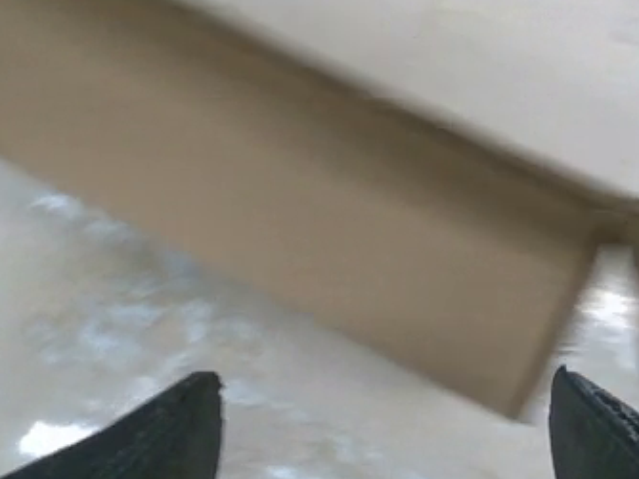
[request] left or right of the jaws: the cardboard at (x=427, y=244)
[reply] Right, that's it.
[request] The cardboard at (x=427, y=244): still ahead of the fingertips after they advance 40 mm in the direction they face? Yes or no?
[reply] yes
